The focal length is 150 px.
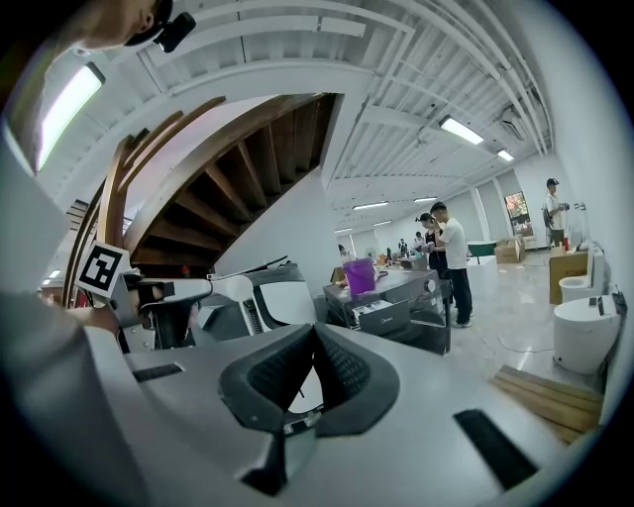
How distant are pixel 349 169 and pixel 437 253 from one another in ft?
7.087

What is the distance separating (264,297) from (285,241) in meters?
1.451

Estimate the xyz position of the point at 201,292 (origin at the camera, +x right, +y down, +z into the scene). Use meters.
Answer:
(-0.171, 0.061, 0.185)

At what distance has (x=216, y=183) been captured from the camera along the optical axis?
0.936 meters

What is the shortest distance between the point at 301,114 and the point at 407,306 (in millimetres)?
1699

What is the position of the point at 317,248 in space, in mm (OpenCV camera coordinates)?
(2, -47, 2181)

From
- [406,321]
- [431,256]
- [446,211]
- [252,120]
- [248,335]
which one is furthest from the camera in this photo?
[431,256]

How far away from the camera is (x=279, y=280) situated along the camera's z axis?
28.90 inches

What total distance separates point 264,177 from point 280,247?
0.925 meters

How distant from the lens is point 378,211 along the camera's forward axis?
4.724m

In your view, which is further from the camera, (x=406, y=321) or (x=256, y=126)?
(x=256, y=126)

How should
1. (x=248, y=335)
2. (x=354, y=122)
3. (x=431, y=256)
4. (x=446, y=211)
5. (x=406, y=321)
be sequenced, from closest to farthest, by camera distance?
(x=406, y=321), (x=248, y=335), (x=354, y=122), (x=446, y=211), (x=431, y=256)

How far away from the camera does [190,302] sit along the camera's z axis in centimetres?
17.5

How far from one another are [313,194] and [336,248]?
899 millimetres

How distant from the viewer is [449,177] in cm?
347.4

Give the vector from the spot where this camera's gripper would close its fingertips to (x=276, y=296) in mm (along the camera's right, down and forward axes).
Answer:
(-191, 169, 594)

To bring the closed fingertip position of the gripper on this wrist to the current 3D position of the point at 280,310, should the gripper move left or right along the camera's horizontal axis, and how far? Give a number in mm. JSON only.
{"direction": "left", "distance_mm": 172}

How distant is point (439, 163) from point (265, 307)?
4.480 m

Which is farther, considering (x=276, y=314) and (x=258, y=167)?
(x=258, y=167)

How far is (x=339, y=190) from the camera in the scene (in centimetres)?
340.3

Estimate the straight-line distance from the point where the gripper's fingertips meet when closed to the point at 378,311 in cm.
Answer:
47.5

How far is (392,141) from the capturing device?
1.939m

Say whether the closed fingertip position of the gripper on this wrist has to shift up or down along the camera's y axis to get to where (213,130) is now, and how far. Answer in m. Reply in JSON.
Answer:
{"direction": "up", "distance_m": 0.881}

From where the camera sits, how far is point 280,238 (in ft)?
6.716

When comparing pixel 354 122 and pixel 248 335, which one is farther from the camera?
pixel 354 122

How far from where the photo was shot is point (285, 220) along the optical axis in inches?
81.82

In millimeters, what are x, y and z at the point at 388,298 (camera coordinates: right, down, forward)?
(336, 223, 647)
